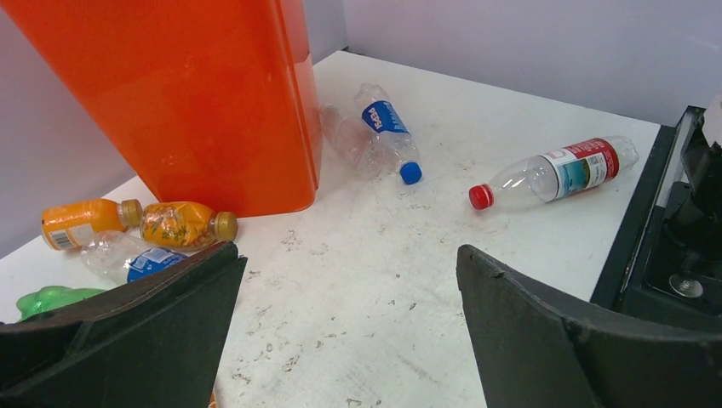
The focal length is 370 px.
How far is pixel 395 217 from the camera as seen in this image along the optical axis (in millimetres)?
519

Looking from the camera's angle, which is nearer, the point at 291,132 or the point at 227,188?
the point at 291,132

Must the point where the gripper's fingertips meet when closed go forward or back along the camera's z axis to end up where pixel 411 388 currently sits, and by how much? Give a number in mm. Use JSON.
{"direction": "forward", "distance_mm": 210}

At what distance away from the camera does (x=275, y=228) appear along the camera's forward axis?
1.738 feet

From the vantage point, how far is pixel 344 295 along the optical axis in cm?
44.1

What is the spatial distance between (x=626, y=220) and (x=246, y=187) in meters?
0.502

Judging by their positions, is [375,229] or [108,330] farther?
[375,229]

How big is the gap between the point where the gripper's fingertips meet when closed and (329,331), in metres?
0.290

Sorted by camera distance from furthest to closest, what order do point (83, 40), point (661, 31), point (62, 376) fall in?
point (661, 31), point (83, 40), point (62, 376)

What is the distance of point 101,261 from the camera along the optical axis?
1.481 ft

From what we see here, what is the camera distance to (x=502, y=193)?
493mm

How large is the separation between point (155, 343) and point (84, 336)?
24 millimetres

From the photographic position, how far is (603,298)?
0.402 m

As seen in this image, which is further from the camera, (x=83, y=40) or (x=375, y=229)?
(x=375, y=229)

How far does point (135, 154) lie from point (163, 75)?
0.432ft

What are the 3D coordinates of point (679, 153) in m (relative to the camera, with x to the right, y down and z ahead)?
(0.477, -0.082, 0.542)

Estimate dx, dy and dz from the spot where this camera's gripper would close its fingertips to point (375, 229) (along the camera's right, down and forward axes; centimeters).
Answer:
(2.8, 1.2, 35.7)

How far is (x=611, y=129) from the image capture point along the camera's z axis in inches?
23.57

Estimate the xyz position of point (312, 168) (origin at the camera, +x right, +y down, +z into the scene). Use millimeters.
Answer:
(-67, -58, 539)

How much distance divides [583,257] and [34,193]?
0.782 m

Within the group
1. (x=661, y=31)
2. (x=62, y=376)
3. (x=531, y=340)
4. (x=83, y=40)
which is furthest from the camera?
(x=661, y=31)

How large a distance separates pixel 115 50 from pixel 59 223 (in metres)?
0.284

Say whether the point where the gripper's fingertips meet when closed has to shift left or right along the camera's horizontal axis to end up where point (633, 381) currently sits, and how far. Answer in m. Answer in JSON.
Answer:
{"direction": "right", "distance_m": 0.046}

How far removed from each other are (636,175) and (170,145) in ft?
2.077

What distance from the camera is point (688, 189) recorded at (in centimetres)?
48.1

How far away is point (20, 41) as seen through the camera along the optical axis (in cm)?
48.2

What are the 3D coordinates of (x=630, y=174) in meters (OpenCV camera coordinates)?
(0.391, -0.049, 0.525)
